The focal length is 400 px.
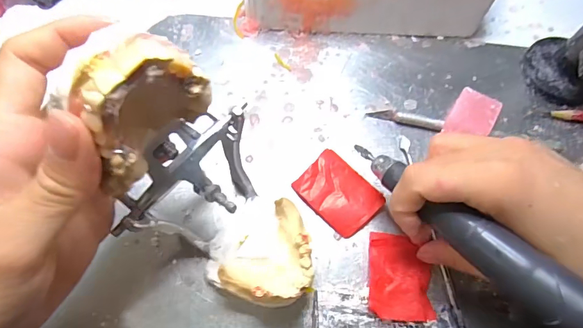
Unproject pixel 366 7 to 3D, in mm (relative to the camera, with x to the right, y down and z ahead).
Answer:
(57, -120, 314)

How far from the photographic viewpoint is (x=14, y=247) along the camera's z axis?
0.128 m

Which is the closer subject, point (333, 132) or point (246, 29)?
point (333, 132)

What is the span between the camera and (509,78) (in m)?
0.331

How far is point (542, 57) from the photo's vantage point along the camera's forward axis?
0.328 m

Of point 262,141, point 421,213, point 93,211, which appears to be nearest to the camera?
point 93,211

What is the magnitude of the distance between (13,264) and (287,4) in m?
0.255

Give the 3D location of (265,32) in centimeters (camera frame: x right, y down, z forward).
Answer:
(-2.2, -10.8, 33.6)

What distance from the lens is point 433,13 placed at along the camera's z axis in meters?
0.317

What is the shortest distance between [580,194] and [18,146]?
243mm

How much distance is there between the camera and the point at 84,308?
24.5cm

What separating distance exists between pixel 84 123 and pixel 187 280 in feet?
0.506

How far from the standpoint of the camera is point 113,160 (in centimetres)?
14.4

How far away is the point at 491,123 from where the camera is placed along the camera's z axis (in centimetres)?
30.0

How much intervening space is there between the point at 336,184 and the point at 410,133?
2.80 inches

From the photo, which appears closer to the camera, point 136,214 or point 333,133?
point 136,214

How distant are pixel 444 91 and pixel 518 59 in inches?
2.74

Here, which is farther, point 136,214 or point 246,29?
point 246,29

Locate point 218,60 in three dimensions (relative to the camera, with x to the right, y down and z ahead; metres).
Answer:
(-0.059, -0.083, 0.324)

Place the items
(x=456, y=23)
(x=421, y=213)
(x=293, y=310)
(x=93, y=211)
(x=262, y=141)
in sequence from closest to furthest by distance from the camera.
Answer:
(x=93, y=211), (x=421, y=213), (x=293, y=310), (x=262, y=141), (x=456, y=23)

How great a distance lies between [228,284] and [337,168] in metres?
0.110

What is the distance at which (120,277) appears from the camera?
0.256m

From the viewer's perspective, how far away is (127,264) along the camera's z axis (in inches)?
10.20
